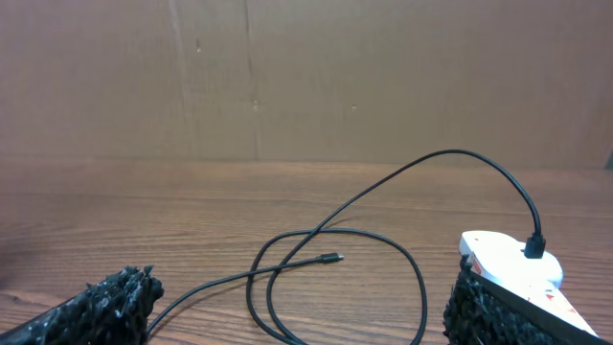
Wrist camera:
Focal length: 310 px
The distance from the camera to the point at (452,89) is 55 cm.
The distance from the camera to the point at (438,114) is 57 cm.
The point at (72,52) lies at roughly 61 cm from the camera.
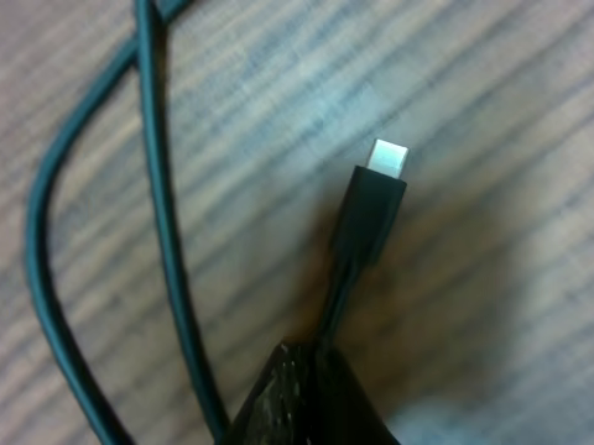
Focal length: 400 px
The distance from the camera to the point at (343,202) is 9 cm.
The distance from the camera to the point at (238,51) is 10 cm.
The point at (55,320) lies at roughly 11 cm from the camera.
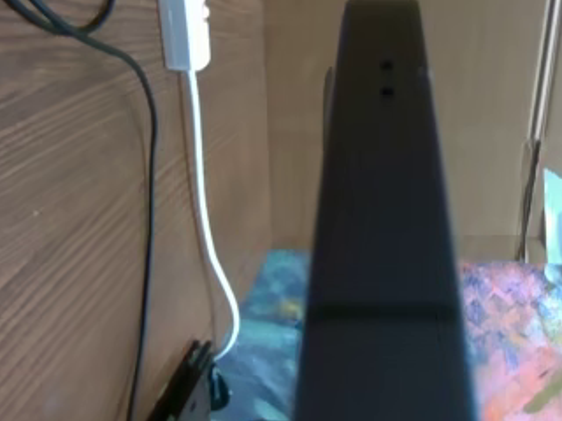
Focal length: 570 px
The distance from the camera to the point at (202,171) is 64 cm.
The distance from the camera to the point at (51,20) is 36 cm.
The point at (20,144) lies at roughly 34 cm from the camera.
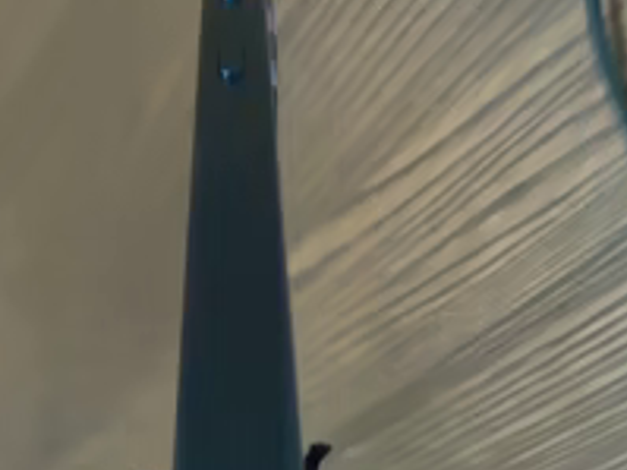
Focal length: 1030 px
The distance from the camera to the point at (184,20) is 48 cm.
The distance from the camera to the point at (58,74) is 57 cm.
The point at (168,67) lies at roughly 49 cm from the camera.
